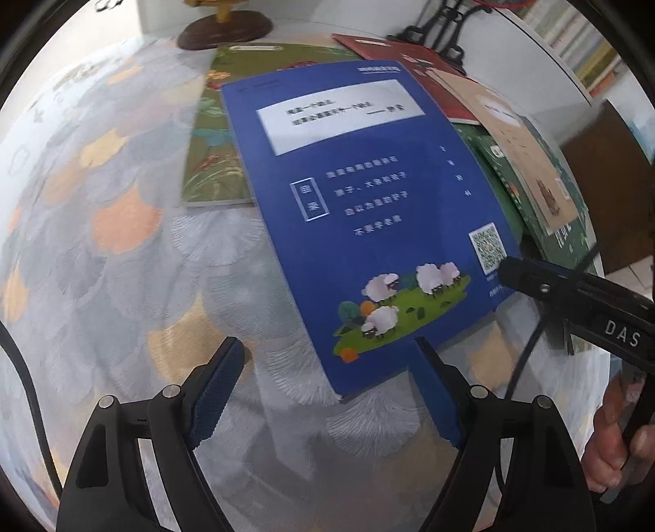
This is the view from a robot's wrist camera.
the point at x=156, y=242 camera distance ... 4.3 inches
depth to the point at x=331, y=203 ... 4.9 inches
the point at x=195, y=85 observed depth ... 5.7 inches
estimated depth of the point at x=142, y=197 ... 4.4 inches
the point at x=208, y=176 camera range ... 4.8 inches
